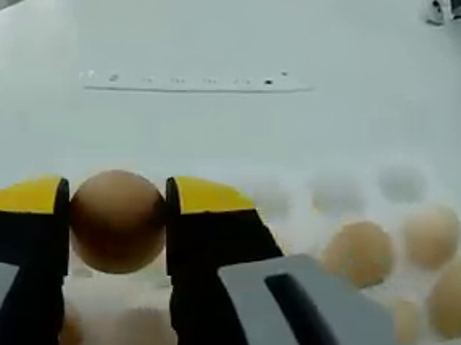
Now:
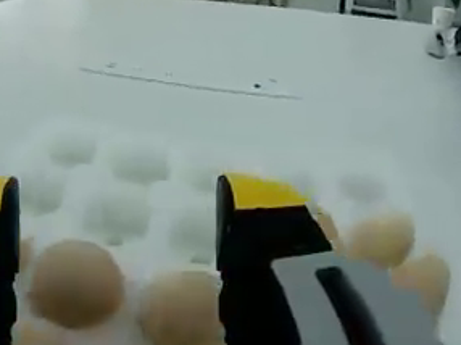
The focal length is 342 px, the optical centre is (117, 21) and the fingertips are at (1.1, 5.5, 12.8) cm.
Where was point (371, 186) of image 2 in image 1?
[410, 182]
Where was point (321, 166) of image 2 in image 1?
[354, 166]
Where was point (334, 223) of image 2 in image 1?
[381, 229]
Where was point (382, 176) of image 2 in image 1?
[416, 168]
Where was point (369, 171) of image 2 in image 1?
[402, 164]
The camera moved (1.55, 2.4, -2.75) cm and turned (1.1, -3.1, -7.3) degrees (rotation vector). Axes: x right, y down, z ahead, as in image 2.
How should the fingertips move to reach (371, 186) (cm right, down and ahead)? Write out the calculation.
In image 1: (410, 182)
Lens distortion: too large to triangulate
Depth by eye ≈ 16.4 cm
Right of the camera ≈ 17.3 cm
Down from the camera ≈ 11.2 cm
From the fingertips = (right, down, depth) - fingertips = (17.3, 11.2, 16.4) - (1.1, 5.5, 12.8) = (16.2, 5.7, 3.6) cm
If I closed now, would that point be between the fingertips? no
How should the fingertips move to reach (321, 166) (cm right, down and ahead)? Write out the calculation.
In image 1: (354, 166)
Lens distortion: too large to triangulate
Depth by eye ≈ 19.5 cm
Right of the camera ≈ 14.5 cm
Down from the camera ≈ 10.3 cm
From the fingertips = (right, down, depth) - fingertips = (14.5, 10.3, 19.5) - (1.1, 5.5, 12.8) = (13.4, 4.8, 6.7) cm
If I closed now, would that point be between the fingertips? no
